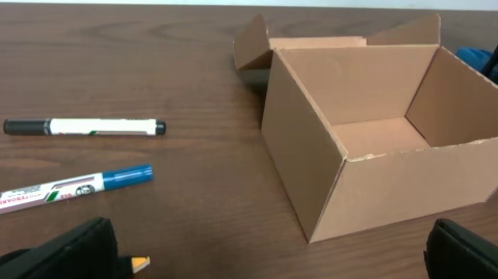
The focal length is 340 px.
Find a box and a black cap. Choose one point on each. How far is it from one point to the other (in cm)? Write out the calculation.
Box: pixel (398, 137), depth ≈ 38.5 cm
Black cap: pixel (15, 127), depth ≈ 30.2 cm
Difference across the image ≈ 37.8 cm
Depth difference = 38.5 − 30.2 = 8.3 cm
Straight-line distance = √(difference across the image² + depth difference²) = √(37.8² + 8.3²) = 38.7 cm
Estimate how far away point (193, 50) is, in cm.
47.1
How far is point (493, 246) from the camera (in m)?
0.076
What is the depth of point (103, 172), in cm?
27.2
